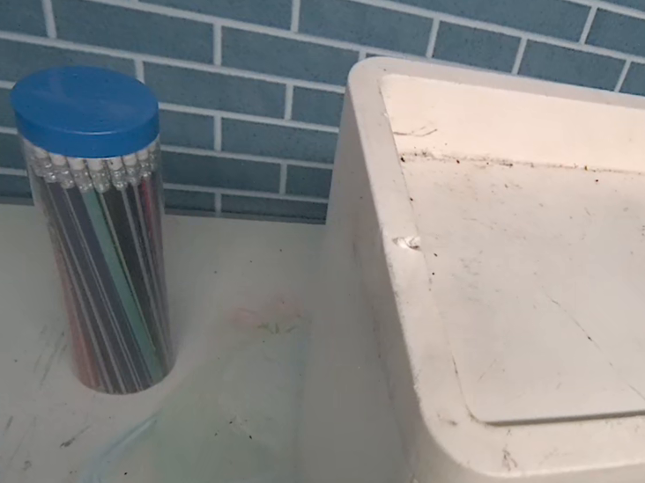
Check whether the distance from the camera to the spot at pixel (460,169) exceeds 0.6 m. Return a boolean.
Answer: false
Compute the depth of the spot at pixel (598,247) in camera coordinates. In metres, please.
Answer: roughly 0.263 m
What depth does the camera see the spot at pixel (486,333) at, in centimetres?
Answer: roughly 21.3 cm
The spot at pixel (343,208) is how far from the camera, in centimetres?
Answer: roughly 27.9 cm
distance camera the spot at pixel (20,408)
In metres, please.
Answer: roughly 0.467 m
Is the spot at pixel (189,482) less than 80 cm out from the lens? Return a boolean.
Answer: true
